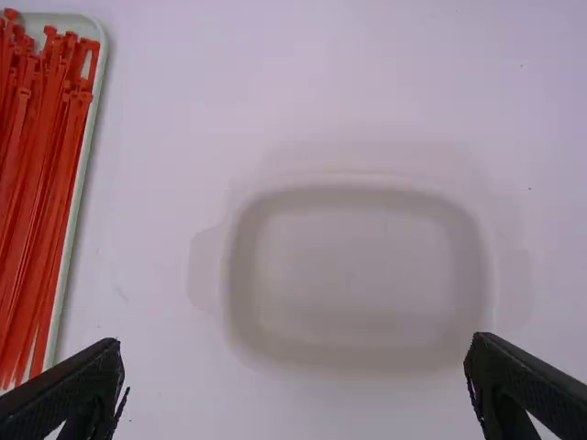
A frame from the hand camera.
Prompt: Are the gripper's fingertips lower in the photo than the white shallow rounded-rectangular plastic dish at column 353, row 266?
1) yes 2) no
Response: 1)

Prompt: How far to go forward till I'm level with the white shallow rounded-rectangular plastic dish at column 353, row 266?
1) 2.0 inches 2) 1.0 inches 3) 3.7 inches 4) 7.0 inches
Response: 4)

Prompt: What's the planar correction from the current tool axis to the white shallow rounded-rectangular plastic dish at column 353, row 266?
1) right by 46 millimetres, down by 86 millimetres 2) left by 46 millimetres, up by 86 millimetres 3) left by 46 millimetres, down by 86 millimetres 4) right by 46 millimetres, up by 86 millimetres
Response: 1)

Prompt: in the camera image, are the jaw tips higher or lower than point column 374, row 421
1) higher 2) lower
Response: 1)

